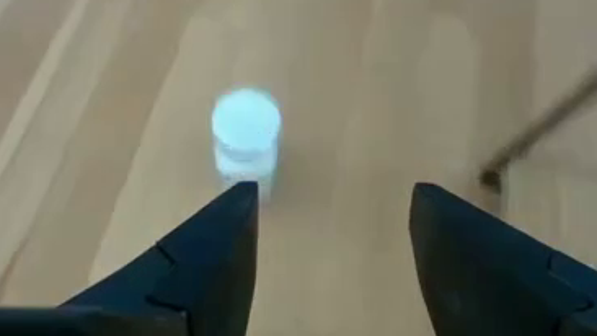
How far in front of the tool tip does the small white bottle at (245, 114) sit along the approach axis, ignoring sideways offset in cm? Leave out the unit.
18.8
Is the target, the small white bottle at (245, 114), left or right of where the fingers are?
left
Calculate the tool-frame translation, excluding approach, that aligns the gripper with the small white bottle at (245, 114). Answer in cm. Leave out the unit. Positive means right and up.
(-3.5, -4.6)
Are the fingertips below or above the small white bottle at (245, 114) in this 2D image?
below
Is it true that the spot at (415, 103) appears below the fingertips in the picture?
no
